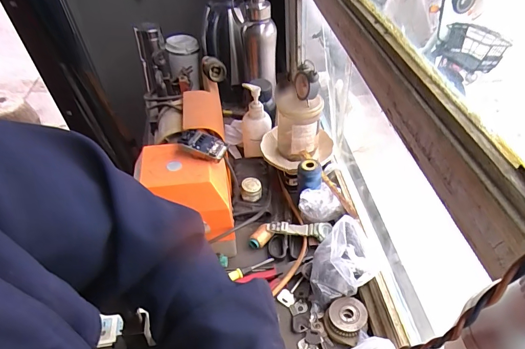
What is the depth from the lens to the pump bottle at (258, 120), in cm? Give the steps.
Edges: (256, 85), (256, 157)
Actual span parallel to the image plane ≈ 15.3 cm
Span in the image = 157 − 85 = 72 px
Focal length ≈ 370 px
Distance from the camera = focal length × actual span / span in the image = 370 × 15.3 / 72 = 78.6 cm
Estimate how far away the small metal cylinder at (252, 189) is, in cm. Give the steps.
Edges: (251, 177), (251, 202)
Actual span parallel to the image plane ≈ 4.7 cm
Span in the image = 202 − 177 = 25 px
Distance from the camera = focal length × actual span / span in the image = 370 × 4.7 / 25 = 69.6 cm
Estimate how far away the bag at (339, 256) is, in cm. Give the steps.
Edges: (326, 235), (353, 295)
Actual span parallel to the image plane ≈ 10.1 cm
Span in the image = √((353 − 326)² + (295 − 235)²) = 66 px
Distance from the camera = focal length × actual span / span in the image = 370 × 10.1 / 66 = 56.6 cm
